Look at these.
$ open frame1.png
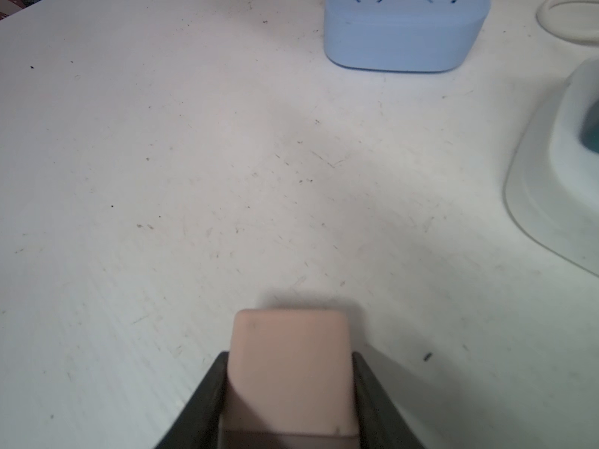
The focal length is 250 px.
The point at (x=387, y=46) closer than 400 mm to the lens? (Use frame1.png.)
Yes.

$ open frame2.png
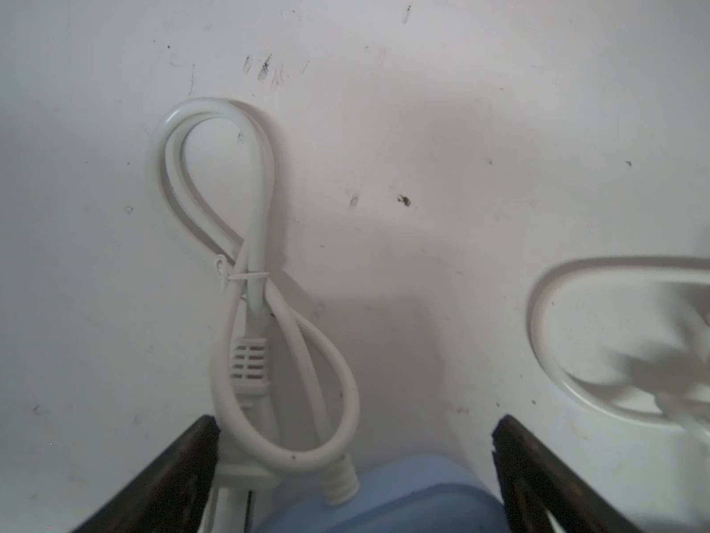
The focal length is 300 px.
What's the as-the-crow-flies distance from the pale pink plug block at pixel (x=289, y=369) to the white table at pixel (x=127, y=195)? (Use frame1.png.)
129 mm.

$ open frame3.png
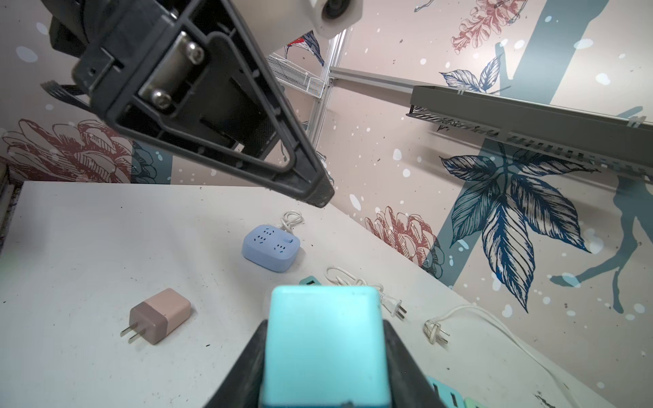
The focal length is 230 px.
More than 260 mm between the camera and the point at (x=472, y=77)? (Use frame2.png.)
No.

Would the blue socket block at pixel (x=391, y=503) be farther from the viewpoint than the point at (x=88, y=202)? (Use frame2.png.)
No.

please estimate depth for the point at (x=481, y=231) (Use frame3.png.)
563 mm.

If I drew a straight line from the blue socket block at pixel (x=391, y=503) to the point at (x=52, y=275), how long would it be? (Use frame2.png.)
147 mm.

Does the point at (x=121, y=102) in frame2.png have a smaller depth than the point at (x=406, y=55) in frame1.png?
Yes.

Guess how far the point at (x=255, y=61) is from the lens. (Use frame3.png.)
93 mm.

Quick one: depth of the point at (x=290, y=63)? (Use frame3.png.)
708 mm.

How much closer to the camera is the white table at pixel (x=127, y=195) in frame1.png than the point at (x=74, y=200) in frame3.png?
271 mm.

